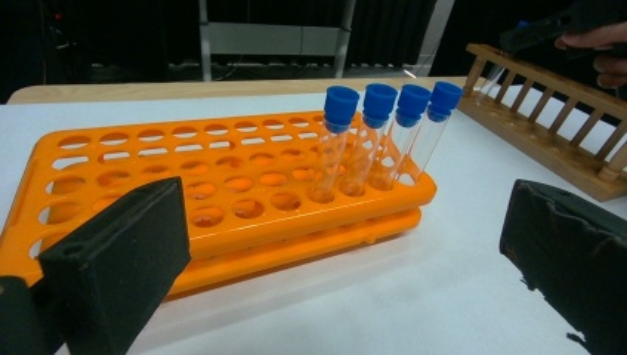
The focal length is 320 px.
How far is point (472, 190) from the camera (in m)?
0.310
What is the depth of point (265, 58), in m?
2.161
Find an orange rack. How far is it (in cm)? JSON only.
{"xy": [240, 159], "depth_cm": 21.6}
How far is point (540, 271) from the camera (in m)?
0.073
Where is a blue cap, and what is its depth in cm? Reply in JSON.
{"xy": [414, 98], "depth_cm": 16.8}
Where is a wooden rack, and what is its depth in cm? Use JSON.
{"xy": [593, 169], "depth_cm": 35.1}
